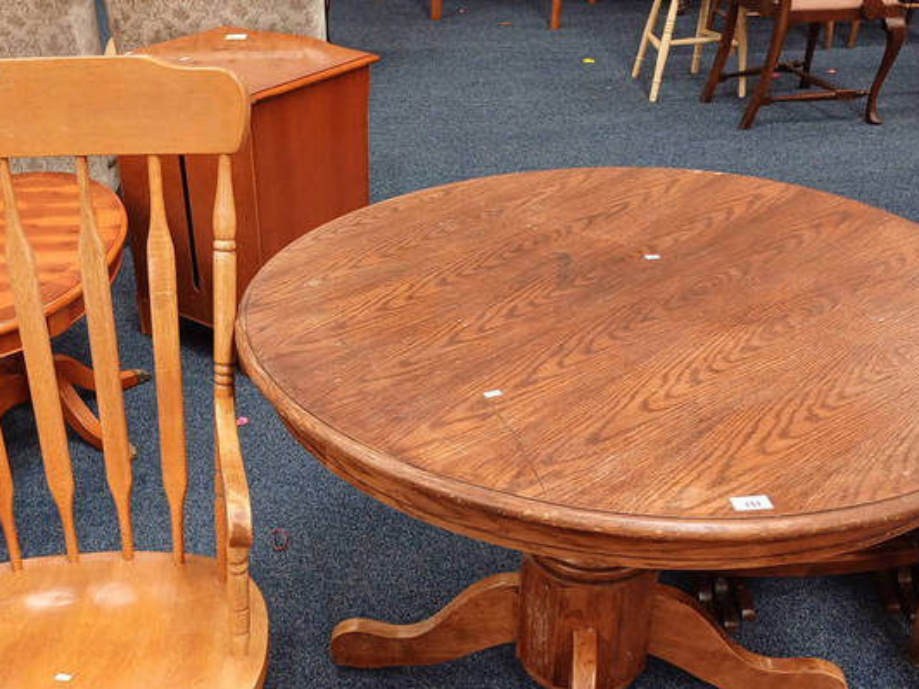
what depth is the small table pedestal base at (586, 655) at
In meters, please. Number only.

2.0

